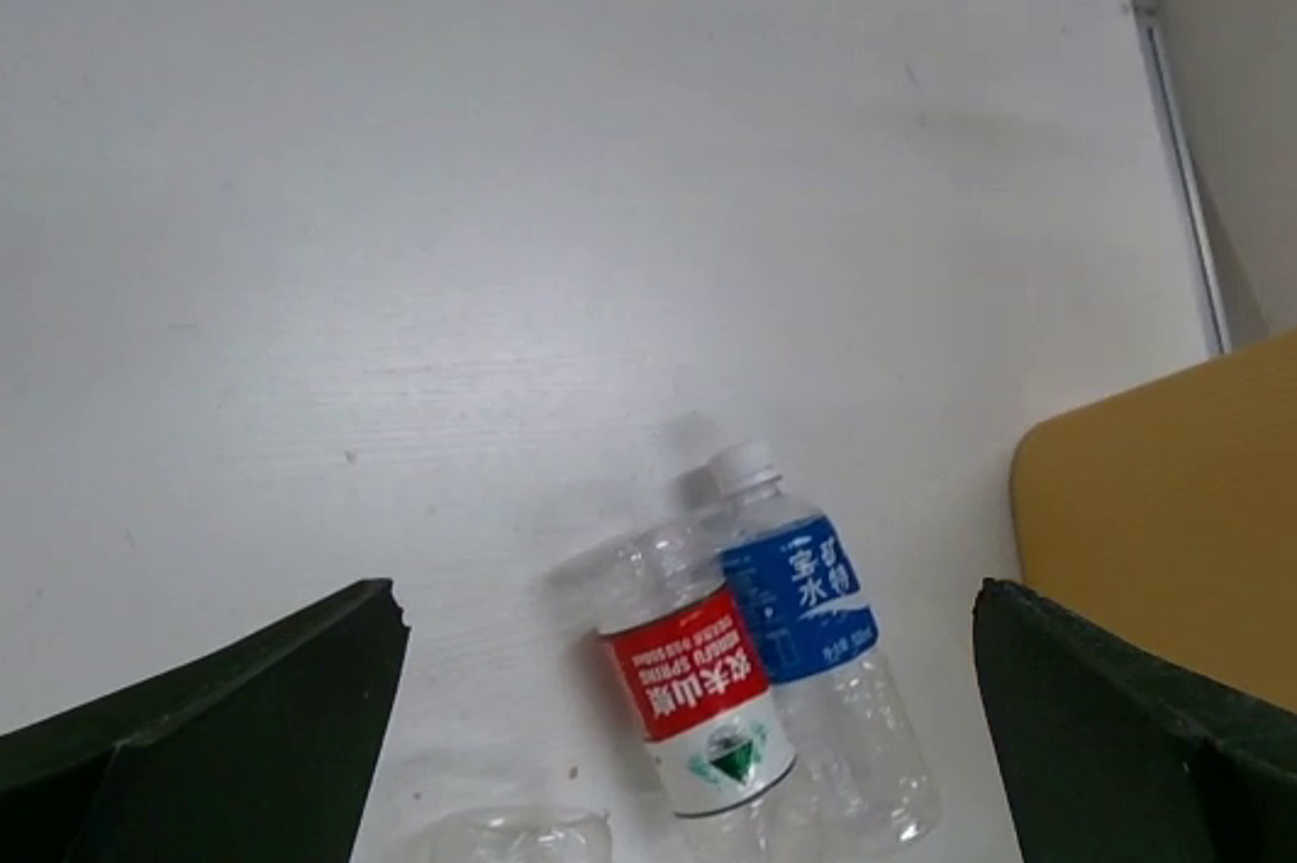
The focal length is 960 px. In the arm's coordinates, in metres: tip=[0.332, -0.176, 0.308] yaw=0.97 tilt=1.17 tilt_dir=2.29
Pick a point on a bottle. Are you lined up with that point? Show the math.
Bottle: at (788, 566)
Spot straight below the gripper: (360, 666)
Offset right in the image ≈ 0.177 m
Offset up in the image ≈ 0.046 m
Image right, in the arm's axes = (cos(yaw), sin(yaw)) = (cos(0.97), sin(0.97)) = (0.565, 0.825)
Image up, in the arm's axes = (-sin(yaw), cos(yaw)) = (-0.825, 0.565)
Move = offset right × image right + offset up × image up = 0.177 × (0.565, 0.825) + 0.046 × (-0.825, 0.565) = (0.062, 0.172) m
Goal = tip + move = (0.332, -0.176) + (0.062, 0.172) = (0.394, -0.004) m
Distance to move = √(0.062² + 0.172²) = 0.183 m
Lined up (within 0.02 m)? 0.183 ≥ 0.02, so no
